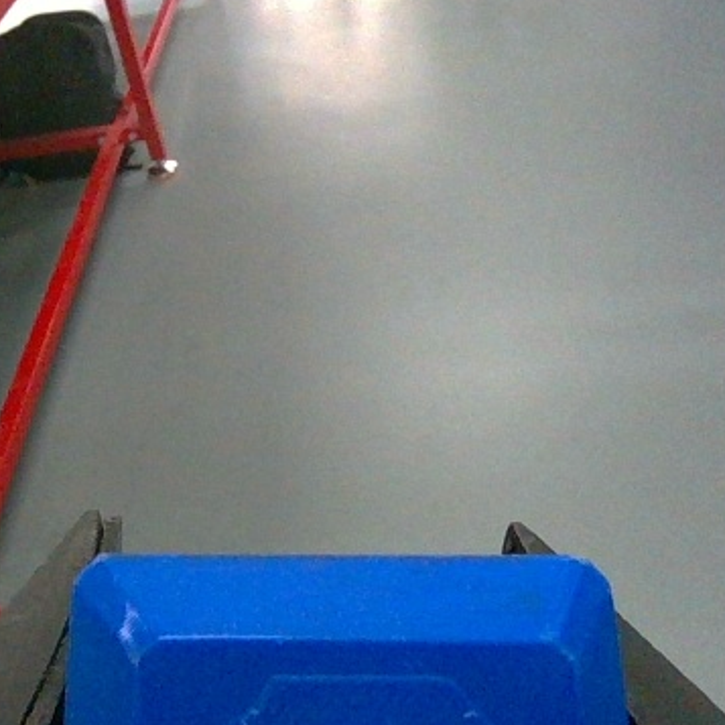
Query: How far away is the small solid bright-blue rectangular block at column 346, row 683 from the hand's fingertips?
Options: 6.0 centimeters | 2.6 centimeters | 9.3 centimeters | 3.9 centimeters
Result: 3.9 centimeters
